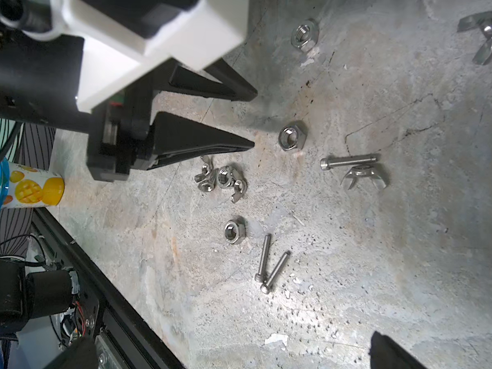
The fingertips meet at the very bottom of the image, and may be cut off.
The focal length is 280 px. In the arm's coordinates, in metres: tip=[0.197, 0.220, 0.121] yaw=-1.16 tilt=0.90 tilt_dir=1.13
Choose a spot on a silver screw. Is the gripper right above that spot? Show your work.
Silver screw: pixel (329, 162)
Where the gripper would land: (341, 301)
Gap right in the picture ≈ -0.001 m
Gap up in the picture ≈ 0.089 m
Picture right, in the arm's axes = (cos(yaw), sin(yaw)) = (cos(-1.16), sin(-1.16)) = (0.399, -0.917)
Picture up, in the arm's axes = (-sin(yaw), cos(yaw)) = (0.917, 0.399)
Move = gap right · picture right + gap up · picture up = -0.001 · (0.399, -0.917) + 0.089 · (0.917, 0.399) = (0.081, 0.036) m
Target = tip + move = (0.197, 0.220) + (0.081, 0.036) = (0.278, 0.256) m
Distance to move = √(0.081² + 0.036²) = 0.089 m
Lined up (within 0.02 m)? 0.089 ≥ 0.02, so no
